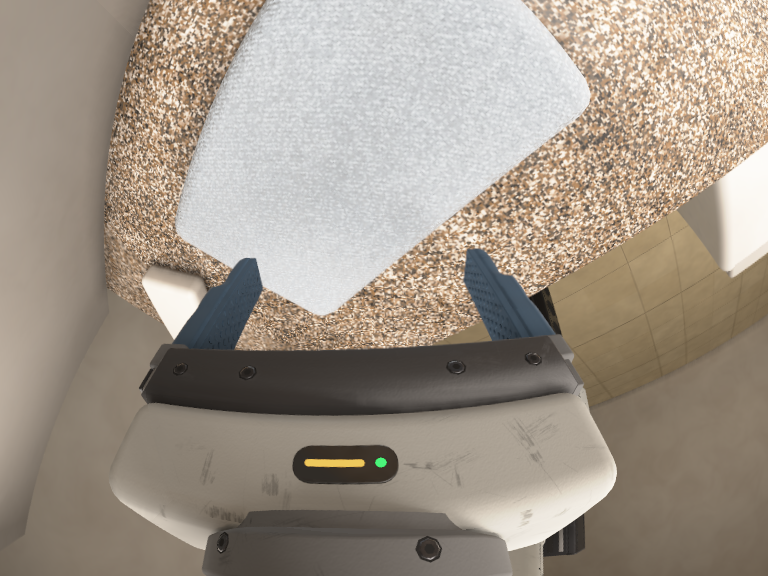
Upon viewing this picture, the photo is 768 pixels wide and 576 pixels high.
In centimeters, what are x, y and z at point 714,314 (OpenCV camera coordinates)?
(280.8, 22.5, 159.1)

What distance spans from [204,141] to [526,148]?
0.202 meters

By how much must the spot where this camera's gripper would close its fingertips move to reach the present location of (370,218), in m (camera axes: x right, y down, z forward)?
(0.003, -0.036, 0.043)

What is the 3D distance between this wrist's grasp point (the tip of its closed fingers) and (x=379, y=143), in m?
0.072

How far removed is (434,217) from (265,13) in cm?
16.2

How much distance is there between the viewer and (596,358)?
214.9cm

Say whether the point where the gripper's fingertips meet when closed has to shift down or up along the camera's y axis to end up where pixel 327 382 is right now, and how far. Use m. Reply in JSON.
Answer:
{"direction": "down", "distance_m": 0.031}

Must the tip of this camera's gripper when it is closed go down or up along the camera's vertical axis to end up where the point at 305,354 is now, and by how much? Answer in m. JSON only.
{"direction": "down", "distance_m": 0.027}

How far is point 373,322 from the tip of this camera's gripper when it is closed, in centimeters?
21.5

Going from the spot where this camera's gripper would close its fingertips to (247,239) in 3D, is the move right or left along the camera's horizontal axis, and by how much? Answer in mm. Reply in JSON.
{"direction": "left", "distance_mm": 96}

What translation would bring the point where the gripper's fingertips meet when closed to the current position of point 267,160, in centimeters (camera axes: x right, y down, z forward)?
(-6.1, -7.0, 1.4)

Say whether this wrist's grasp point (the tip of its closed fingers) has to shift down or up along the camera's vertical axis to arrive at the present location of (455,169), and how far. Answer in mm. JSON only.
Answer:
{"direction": "up", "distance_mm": 59}

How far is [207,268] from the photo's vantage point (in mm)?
329

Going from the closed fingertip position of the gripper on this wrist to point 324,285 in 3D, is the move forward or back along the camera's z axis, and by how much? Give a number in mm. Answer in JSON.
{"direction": "forward", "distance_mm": 98}

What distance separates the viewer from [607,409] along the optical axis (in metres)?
2.760

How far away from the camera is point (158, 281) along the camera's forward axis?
1.030 ft

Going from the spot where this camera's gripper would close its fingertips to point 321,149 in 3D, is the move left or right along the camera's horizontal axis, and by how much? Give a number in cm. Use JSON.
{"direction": "left", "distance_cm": 2.5}

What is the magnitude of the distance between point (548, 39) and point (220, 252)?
0.913 feet

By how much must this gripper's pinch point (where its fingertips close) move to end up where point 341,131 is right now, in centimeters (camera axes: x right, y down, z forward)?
(-1.2, -7.8, -0.2)

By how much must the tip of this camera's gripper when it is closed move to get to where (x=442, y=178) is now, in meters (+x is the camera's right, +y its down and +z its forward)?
(0.047, -0.055, 0.015)
